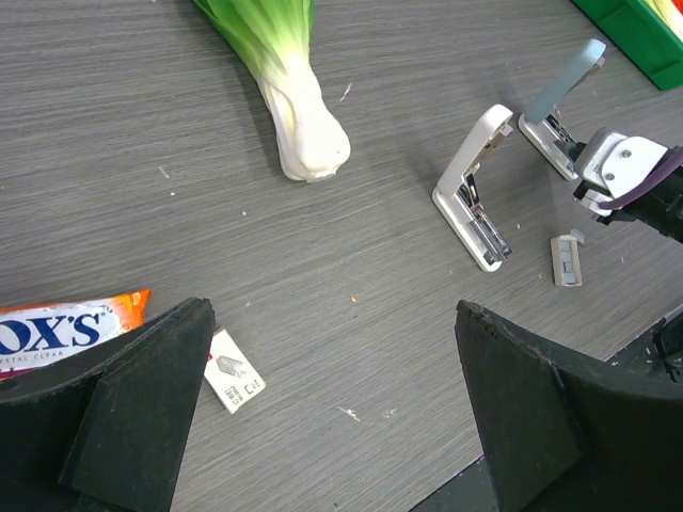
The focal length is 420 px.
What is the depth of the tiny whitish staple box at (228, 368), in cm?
28.6
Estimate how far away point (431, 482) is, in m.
0.37
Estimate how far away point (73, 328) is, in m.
0.25
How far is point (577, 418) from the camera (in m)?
0.07
